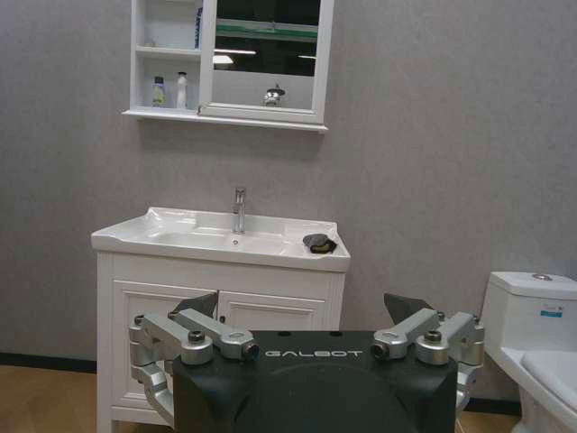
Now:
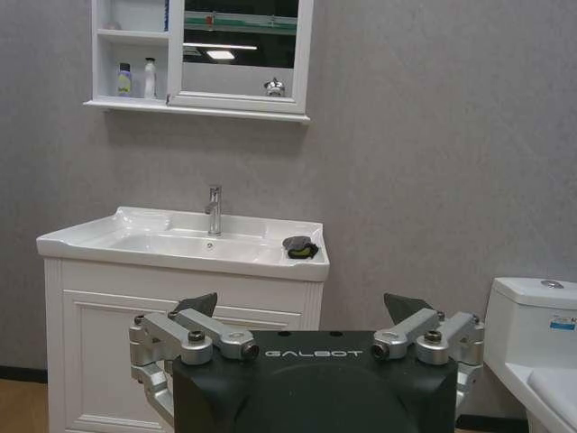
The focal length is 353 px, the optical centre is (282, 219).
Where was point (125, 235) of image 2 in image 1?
[160, 233]
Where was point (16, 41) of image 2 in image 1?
[58, 55]
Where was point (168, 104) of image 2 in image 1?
[199, 114]
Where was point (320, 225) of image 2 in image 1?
[334, 224]
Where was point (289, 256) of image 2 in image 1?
[311, 251]
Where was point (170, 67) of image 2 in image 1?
[202, 81]
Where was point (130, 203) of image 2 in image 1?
[160, 203]
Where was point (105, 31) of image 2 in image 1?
[142, 48]
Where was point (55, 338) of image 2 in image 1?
[105, 324]
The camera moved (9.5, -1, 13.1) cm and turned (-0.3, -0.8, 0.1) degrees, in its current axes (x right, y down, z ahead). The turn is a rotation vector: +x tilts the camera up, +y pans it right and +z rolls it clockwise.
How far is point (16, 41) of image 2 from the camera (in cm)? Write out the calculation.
Match in image 1: (58, 55)
Lens distortion: small
Corrected for the turn = (58, 55) rotated by (0.3, 0.8, -0.1) degrees = (64, 55)
Disparity in x = 64 - 16 = 48 px
Pixels from centre = 64 - 282 = -218 px
Depth = (focal length · move right - pixels from centre · move ahead) / disparity = (353 · 9.5 - (-218) · 13.1) / 48 = (3353.5 - (-2855.8)) / 48 = 6209.3 / 48 = 129.4 cm
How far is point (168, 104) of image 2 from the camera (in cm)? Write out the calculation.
Match in image 1: (199, 114)
Lens distortion: small
Corrected for the turn = (199, 114) rotated by (0.3, 0.8, -0.1) degrees = (204, 112)
Disparity in x = 204 - 168 = 36 px
Pixels from centre = 204 - 282 = -78 px
Depth = (focal length · move right - pixels from centre · move ahead) / disparity = (353 · 9.5 - (-78) · 13.1) / 36 = (3353.5 - (-1021.8)) / 36 = 4375.3 / 36 = 121.5 cm
